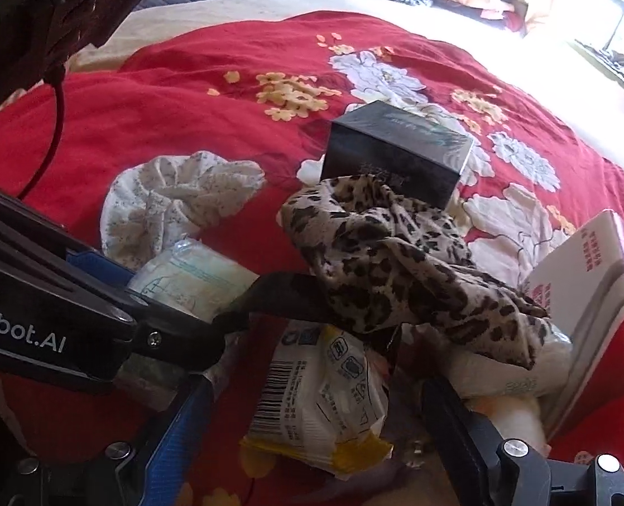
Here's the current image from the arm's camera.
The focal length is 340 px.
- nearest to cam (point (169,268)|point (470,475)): Point (470,475)
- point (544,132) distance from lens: 44.1 cm
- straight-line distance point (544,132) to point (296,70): 40.0 cm
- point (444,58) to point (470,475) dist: 61.7 cm
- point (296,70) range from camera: 35.0 cm
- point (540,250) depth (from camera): 23.0 cm
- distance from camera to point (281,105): 29.9 cm
